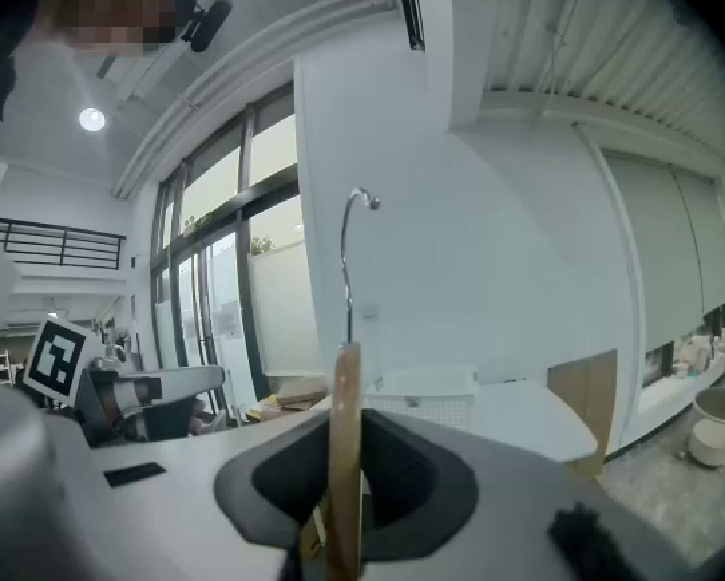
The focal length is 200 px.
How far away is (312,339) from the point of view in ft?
5.584

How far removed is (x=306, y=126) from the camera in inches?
60.29

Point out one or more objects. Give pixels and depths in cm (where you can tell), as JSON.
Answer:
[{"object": "hanger", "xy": [343, 446]}, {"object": "container", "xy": [428, 398], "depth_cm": 48.5}]

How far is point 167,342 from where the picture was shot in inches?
88.03

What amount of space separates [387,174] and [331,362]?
133.7 cm

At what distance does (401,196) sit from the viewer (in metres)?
1.263

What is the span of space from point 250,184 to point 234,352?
1.952 meters

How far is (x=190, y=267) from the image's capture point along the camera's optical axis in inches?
85.73

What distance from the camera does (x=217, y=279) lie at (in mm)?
2052

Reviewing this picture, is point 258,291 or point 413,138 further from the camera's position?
point 258,291

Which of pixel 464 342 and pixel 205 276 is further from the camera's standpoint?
pixel 205 276

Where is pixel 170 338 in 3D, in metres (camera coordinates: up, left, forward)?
(-0.643, 2.846, 2.210)

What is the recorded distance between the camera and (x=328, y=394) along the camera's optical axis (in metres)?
1.239

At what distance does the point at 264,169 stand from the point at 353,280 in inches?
73.54

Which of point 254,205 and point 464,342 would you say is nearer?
point 464,342

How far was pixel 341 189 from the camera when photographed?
1380 millimetres

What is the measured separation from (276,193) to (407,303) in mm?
1705

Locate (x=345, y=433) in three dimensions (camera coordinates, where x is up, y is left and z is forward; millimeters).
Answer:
(-65, 7, 79)
